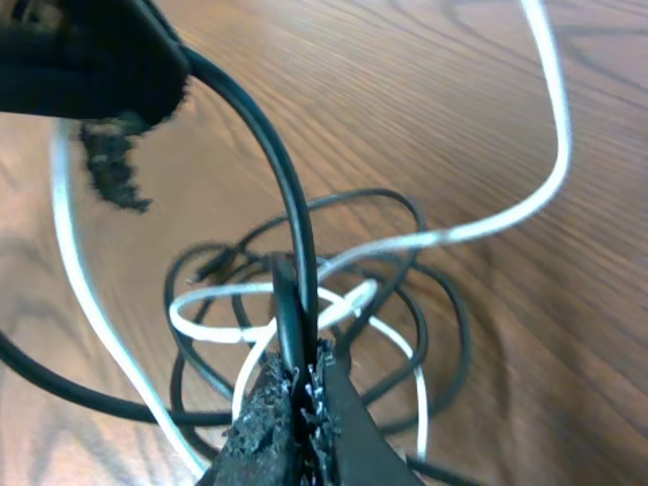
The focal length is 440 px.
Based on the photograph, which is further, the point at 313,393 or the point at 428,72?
the point at 428,72

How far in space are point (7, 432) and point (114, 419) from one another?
79 millimetres

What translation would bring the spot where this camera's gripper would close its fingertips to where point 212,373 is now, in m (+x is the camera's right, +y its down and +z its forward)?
(-0.059, 0.043, 0.162)

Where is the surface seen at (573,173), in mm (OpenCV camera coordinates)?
(153, -43, 282)

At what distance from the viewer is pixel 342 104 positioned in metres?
0.374

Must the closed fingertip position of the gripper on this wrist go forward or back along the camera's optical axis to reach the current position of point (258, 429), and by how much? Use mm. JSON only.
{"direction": "back", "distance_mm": 26}

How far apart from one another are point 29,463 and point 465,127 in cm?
36.2

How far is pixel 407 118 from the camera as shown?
346mm

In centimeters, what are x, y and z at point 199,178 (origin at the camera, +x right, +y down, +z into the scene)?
(-10.6, -5.4, 36.2)

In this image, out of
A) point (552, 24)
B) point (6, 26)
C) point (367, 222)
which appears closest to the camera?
point (6, 26)

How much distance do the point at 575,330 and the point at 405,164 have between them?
0.495 feet

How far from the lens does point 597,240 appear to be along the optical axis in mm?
252

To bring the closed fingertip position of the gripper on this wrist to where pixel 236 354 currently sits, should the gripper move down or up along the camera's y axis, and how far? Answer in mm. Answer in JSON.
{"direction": "down", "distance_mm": 33}

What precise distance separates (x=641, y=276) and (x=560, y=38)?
21.7 cm

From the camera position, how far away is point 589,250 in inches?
9.85

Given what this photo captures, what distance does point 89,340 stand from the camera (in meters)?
0.292

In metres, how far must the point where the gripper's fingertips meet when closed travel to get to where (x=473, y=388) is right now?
0.156

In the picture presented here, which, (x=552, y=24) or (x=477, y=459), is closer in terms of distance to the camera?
(x=477, y=459)

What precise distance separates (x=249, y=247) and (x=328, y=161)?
9.2 centimetres

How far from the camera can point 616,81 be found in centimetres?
31.7

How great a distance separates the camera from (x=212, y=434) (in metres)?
0.237

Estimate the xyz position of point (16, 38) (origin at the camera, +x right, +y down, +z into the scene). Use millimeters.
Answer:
(-52, -35, 70)

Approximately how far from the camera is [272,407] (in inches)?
3.02

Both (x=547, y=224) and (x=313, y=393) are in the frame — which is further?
(x=547, y=224)

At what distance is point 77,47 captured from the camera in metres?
0.074

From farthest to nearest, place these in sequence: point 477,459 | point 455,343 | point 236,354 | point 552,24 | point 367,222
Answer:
point 552,24 > point 367,222 > point 236,354 > point 455,343 > point 477,459

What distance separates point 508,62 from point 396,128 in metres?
0.106
